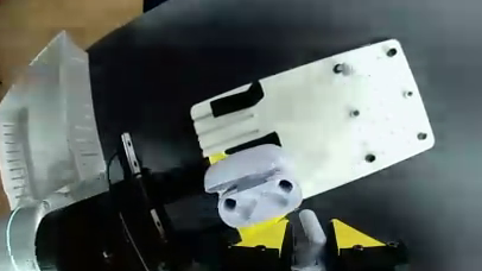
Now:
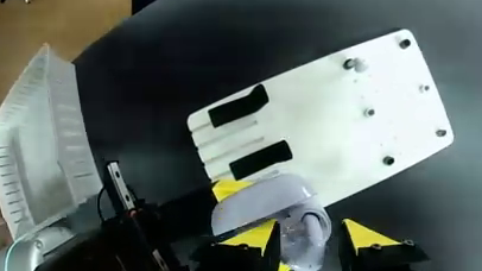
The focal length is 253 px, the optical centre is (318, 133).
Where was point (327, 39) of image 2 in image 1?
[320, 45]
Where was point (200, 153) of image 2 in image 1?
[199, 141]
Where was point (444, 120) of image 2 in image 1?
[426, 124]
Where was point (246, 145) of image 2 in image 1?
[242, 135]
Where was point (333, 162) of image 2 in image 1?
[317, 156]
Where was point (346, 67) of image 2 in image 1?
[335, 71]
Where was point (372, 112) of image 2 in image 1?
[357, 113]
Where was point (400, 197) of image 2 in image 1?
[381, 194]
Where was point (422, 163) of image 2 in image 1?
[402, 163]
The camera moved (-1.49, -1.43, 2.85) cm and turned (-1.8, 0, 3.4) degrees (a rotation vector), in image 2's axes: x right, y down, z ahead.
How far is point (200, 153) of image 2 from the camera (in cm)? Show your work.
Same point in image 1: (199, 141)
Lens distortion: too large to triangulate
Estimated depth ≈ 26.8 cm
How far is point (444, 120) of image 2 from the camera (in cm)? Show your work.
Same point in image 1: (426, 124)
Lens distortion: too large to triangulate
Estimated depth ≈ 29.7 cm
